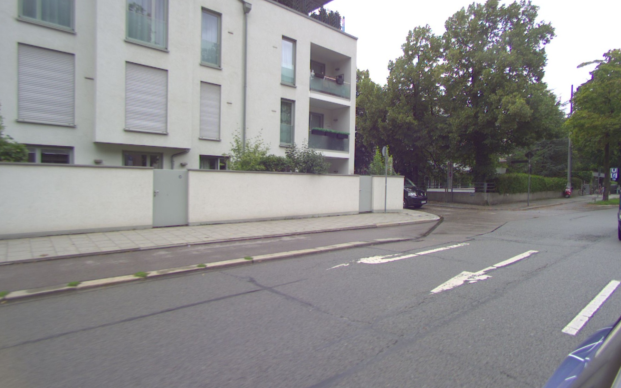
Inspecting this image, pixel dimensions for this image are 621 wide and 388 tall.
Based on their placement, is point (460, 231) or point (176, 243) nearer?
point (176, 243)

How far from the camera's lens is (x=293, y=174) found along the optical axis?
12564mm

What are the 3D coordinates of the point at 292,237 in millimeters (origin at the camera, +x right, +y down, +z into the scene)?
(-483, 1126, 9219)

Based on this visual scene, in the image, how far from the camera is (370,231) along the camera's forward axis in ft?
36.5

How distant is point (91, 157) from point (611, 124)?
33487 millimetres

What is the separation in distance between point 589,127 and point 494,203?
1198 cm

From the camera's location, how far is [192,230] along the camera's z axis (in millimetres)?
9204

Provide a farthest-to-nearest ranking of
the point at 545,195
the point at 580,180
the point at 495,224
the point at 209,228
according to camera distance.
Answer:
the point at 580,180, the point at 545,195, the point at 495,224, the point at 209,228

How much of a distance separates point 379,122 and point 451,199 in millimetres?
8029

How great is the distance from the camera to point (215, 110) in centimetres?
1412

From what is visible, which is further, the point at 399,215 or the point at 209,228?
the point at 399,215

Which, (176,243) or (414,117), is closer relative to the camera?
(176,243)

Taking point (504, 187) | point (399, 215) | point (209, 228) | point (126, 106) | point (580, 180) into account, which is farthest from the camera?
point (580, 180)

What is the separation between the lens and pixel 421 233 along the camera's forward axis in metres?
11.4

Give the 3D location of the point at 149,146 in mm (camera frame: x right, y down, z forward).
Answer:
(-5897, -1679, 12419)

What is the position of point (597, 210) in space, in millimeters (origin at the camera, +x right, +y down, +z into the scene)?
(17431, 951, 21204)

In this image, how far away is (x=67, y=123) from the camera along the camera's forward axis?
10.8 m

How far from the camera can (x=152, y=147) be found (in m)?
12.5

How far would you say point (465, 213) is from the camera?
17794 mm

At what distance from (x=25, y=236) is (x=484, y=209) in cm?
2049

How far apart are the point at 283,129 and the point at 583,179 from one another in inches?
1673

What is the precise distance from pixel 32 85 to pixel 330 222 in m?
10.2

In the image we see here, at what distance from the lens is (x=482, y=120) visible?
2178 centimetres
